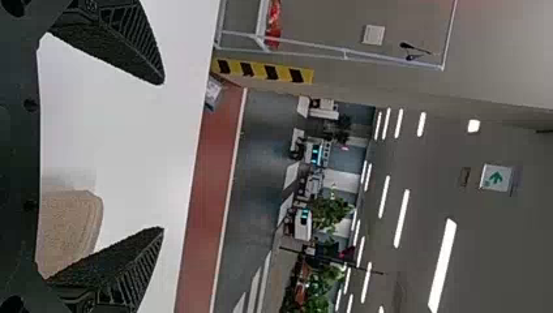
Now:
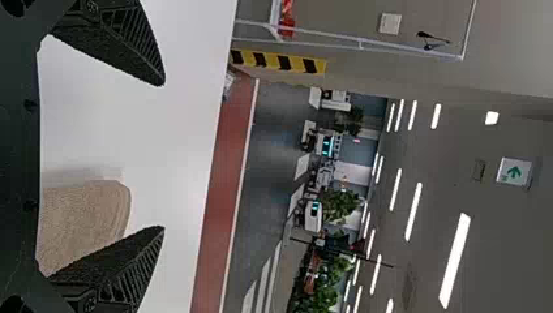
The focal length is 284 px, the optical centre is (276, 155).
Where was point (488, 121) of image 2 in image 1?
[470, 129]
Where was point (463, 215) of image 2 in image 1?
[449, 221]
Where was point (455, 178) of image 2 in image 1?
[441, 184]
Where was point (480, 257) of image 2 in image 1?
[467, 262]
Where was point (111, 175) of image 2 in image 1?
[82, 186]
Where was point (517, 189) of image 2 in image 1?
[500, 195]
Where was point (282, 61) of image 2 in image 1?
[269, 71]
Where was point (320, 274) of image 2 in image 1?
[310, 283]
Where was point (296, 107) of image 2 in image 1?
[285, 116]
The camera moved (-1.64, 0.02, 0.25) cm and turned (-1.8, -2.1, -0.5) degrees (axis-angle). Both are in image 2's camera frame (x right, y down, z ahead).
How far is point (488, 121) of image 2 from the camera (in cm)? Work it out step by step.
In image 1: (470, 129)
Lens distortion: small
Without the rotation = (470, 129) rotated by (1.8, 2.1, 0.5) degrees = (487, 121)
Parallax in x = 487 − 488 = -1 px, too small to triangulate
Depth by eye ≈ 346.5 cm
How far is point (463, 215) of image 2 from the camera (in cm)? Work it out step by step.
In image 1: (449, 221)
Lens distortion: small
Without the rotation = (449, 221) rotated by (1.8, 2.1, 0.5) degrees = (462, 215)
Parallax in x = 462 − 463 = -1 px, too small to triangulate
Depth by eye ≈ 361.3 cm
